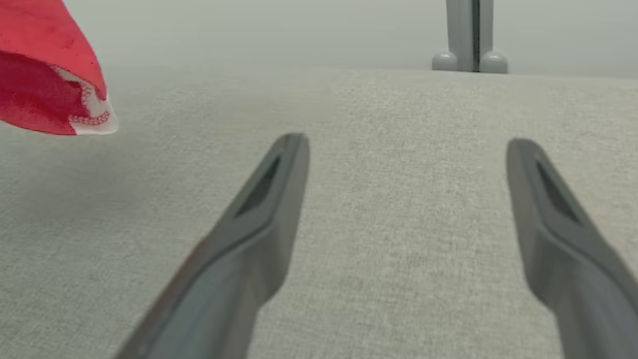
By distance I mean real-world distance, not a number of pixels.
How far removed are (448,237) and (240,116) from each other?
0.691 feet

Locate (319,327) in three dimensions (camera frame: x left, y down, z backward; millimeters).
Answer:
(-1, 66, -242)

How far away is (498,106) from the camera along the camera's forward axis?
14.21 inches

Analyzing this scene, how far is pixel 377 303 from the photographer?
0.24 meters

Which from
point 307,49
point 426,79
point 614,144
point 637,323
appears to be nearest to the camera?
point 637,323

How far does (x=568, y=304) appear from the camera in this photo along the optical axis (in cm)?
7.4

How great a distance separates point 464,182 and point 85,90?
0.20m

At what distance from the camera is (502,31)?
0.65m

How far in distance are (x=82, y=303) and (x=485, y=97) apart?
0.956 feet

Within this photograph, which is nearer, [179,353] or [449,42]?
[179,353]

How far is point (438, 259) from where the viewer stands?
0.26 m

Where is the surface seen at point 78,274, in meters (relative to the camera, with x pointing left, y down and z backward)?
(0.126, 0.049, -0.303)

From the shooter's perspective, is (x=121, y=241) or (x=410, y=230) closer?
(x=410, y=230)

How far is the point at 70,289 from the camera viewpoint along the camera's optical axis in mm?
297

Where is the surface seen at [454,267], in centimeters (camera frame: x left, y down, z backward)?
(-6.6, 4.3, -24.9)

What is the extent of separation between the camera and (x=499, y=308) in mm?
227

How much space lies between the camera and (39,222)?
1.134 feet

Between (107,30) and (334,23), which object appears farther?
(107,30)

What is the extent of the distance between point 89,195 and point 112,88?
0.594 feet

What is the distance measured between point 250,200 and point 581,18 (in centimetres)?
64.8

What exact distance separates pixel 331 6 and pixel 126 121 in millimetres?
391

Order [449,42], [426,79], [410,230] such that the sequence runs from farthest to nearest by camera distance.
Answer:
[449,42] > [426,79] > [410,230]

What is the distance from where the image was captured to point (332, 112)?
1.277ft
